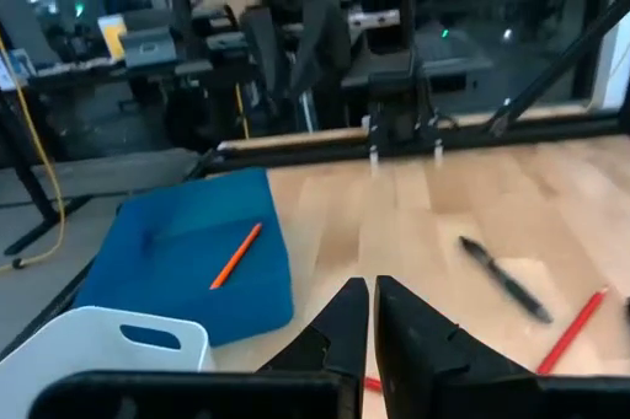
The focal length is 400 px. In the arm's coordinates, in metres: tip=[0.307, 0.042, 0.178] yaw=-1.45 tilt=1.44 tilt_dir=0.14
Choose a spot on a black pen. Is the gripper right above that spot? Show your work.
Black pen: pixel (516, 289)
Spot straight below the gripper: below the picture
Error right in the picture ≈ 0.133 m
Error up in the picture ≈ 0.205 m
Picture right, in the arm's axes = (cos(yaw), sin(yaw)) = (cos(-1.45), sin(-1.45)) = (0.121, -0.993)
Picture up, in the arm's axes = (-sin(yaw), cos(yaw)) = (0.993, 0.121)
Move = error right × picture right + error up × picture up = 0.133 × (0.121, -0.993) + 0.205 × (0.993, 0.121) = (0.220, -0.107) m
Target = tip + move = (0.307, 0.042) + (0.220, -0.107) = (0.527, -0.065) m
Length of the move = √(0.220² + (-0.107)²) = 0.245 m
Lined up (within 0.02 m)? 0.245 ≥ 0.02, so no
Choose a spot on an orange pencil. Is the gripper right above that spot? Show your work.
Orange pencil: pixel (230, 264)
Spot straight below the gripper: below the picture
Error right in the picture ≈ -0.152 m
Error up in the picture ≈ 0.291 m
Picture right, in the arm's axes = (cos(yaw), sin(yaw)) = (cos(-1.45), sin(-1.45)) = (0.121, -0.993)
Picture up, in the arm's axes = (-sin(yaw), cos(yaw)) = (0.993, 0.121)
Move = error right × picture right + error up × picture up = -0.152 × (0.121, -0.993) + 0.291 × (0.993, 0.121) = (0.271, 0.186) m
Target = tip + move = (0.307, 0.042) + (0.271, 0.186) = (0.578, 0.228) m
Length of the move = √(0.271² + 0.186²) = 0.329 m
Lined up (within 0.02 m)? 0.329 ≥ 0.02, so no
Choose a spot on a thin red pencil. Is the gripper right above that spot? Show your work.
Thin red pencil: pixel (559, 349)
Spot straight below the gripper: below the picture
Error right in the picture ≈ 0.139 m
Error up in the picture ≈ 0.136 m
Picture right, in the arm's axes = (cos(yaw), sin(yaw)) = (cos(-1.45), sin(-1.45)) = (0.121, -0.993)
Picture up, in the arm's axes = (-sin(yaw), cos(yaw)) = (0.993, 0.121)
Move = error right × picture right + error up × picture up = 0.139 × (0.121, -0.993) + 0.136 × (0.993, 0.121) = (0.152, -0.122) m
Target = tip + move = (0.307, 0.042) + (0.152, -0.122) = (0.459, -0.080) m
Length of the move = √(0.152² + (-0.122)²) = 0.195 m
Lined up (within 0.02 m)? 0.195 ≥ 0.02, so no
